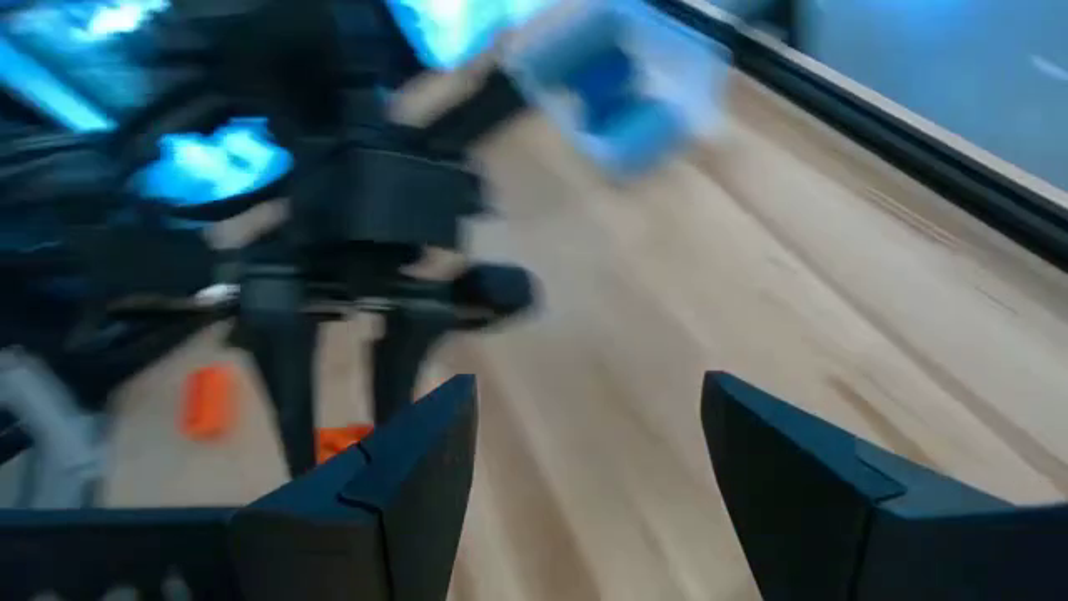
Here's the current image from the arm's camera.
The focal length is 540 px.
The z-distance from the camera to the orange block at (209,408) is 49.5 centimeters.
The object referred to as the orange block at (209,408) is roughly 7.0 centimeters long.
